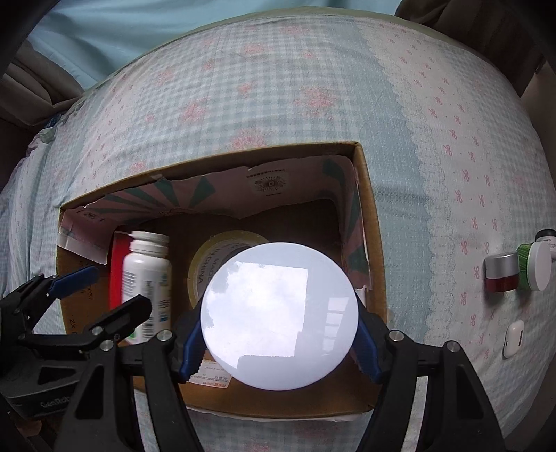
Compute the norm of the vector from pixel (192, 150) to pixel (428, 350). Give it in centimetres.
28.4 centimetres
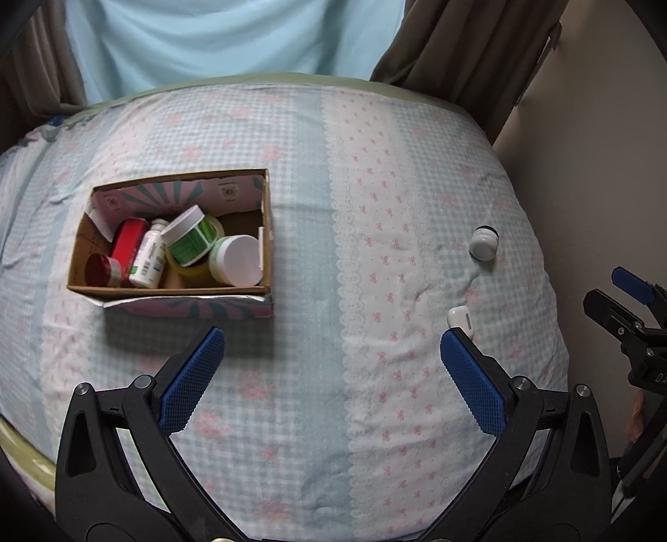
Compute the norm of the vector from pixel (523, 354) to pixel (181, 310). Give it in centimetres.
57.5 centimetres
